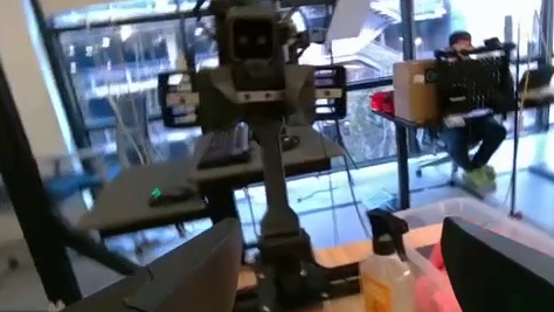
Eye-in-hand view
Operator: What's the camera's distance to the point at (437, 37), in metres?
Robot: ~3.604 m
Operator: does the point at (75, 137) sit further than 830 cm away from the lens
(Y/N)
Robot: N
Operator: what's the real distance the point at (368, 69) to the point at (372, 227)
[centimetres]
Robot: ~335.7 cm
